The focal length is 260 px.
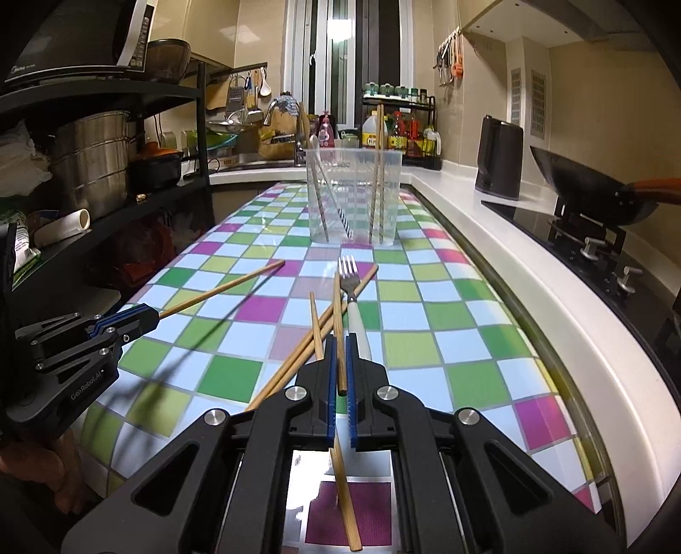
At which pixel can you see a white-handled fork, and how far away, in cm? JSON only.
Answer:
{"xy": [355, 307], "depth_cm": 26.0}

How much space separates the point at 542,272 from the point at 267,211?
0.559m

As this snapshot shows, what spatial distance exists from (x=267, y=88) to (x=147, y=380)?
5.216 ft

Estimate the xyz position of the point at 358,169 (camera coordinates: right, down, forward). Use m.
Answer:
(0.028, -0.166, 0.371)

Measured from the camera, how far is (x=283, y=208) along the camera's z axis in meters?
0.615

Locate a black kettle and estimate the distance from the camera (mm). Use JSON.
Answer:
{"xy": [498, 164], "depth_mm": 619}

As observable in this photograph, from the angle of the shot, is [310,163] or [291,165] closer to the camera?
[310,163]

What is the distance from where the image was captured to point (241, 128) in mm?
1175

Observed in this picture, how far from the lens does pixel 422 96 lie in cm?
110.5

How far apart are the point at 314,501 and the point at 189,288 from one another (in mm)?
288

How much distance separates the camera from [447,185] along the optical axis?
73.7 cm

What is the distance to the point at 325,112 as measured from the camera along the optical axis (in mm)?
1241

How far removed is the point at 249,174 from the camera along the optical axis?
922 millimetres

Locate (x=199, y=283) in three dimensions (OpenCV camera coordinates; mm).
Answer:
(-186, 5, 312)

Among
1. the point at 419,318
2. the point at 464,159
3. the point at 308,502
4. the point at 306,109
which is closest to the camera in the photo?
the point at 308,502

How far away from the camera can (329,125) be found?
1.248 m

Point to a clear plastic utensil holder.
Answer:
[353,196]

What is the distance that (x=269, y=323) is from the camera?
25.4cm

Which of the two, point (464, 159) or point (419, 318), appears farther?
point (464, 159)

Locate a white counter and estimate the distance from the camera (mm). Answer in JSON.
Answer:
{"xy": [510, 272], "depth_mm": 280}

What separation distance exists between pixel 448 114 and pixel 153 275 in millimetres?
1396
